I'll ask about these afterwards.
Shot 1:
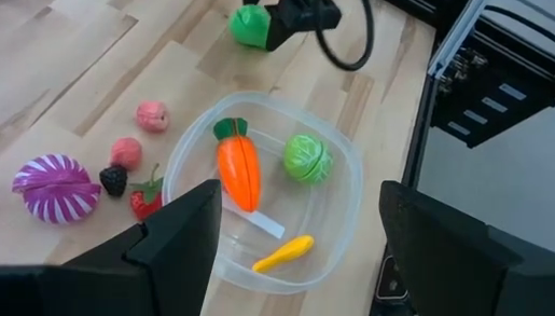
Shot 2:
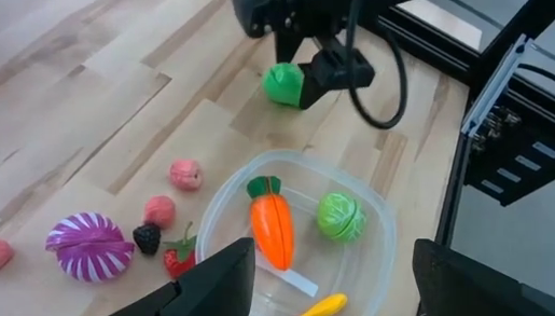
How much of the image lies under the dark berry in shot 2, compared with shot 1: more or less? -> Less.
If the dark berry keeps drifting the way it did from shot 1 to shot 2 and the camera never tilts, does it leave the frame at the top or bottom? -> Bottom.
